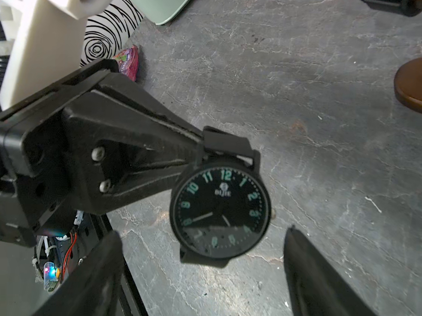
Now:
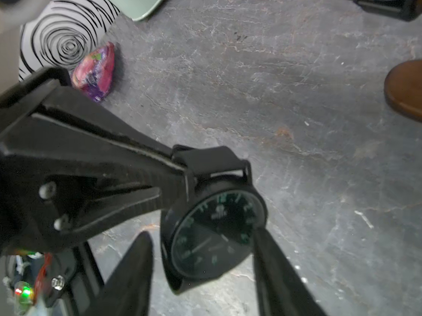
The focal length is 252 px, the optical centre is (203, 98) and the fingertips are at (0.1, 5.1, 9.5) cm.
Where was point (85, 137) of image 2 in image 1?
[131, 112]
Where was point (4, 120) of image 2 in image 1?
[70, 93]
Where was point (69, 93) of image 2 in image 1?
[119, 77]
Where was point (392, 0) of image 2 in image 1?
out of view
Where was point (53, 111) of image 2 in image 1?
[107, 89]
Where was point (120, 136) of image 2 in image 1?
[160, 115]
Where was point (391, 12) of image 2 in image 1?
[392, 7]
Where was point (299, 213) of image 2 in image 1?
[311, 199]
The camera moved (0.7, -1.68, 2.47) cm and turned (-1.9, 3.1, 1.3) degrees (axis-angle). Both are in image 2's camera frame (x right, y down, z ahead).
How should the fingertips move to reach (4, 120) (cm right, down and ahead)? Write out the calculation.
In image 1: (70, 93)
Lens distortion: small
Without the rotation = (70, 93) rotated by (1.9, -3.1, -1.3) degrees = (52, 88)
Disparity in x = 52 - 4 = 48 px
Pixels from centre = 52 - 203 = -151 px
Depth = (focal length * move right - pixels from centre * move ahead) / disparity = (252 * 0.7 - (-151) * 2.47) / 48 = (176.4 - (-372.97)) / 48 = 549.37 / 48 = 11.4 cm
Right of the camera = (x - centre x) * depth / focal length = (4 - 203) * 11.4 / 252 = -9.0 cm
Down from the camera = (y - centre y) * depth / focal length = (120 - 98) * 11.4 / 252 = 1.0 cm
Offset = (right, down, depth) - fingertips = (-9.0, 1.0, 11.4) - (0.1, 5.1, 9.5) = (-9.1, -4.1, 1.9) cm
Would closing now pinch that exact spot? no
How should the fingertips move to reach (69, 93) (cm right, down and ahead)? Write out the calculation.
In image 1: (119, 77)
Lens distortion: small
Without the rotation = (119, 77) rotated by (1.9, -3.1, -1.3) degrees = (103, 70)
Disparity in x = 103 - 69 = 34 px
Pixels from centre = 103 - 203 = -100 px
Depth = (focal length * move right - pixels from centre * move ahead) / disparity = (252 * 0.7 - (-100) * 2.47) / 34 = (176.4 - (-247)) / 34 = 423.4 / 34 = 12.5 cm
Right of the camera = (x - centre x) * depth / focal length = (69 - 203) * 12.5 / 252 = -6.6 cm
Down from the camera = (y - centre y) * depth / focal length = (93 - 98) * 12.5 / 252 = -0.2 cm
Offset = (right, down, depth) - fingertips = (-6.6, -0.2, 12.5) - (0.1, 5.1, 9.5) = (-6.7, -5.3, 3.0) cm
Would closing now pinch that exact spot? no
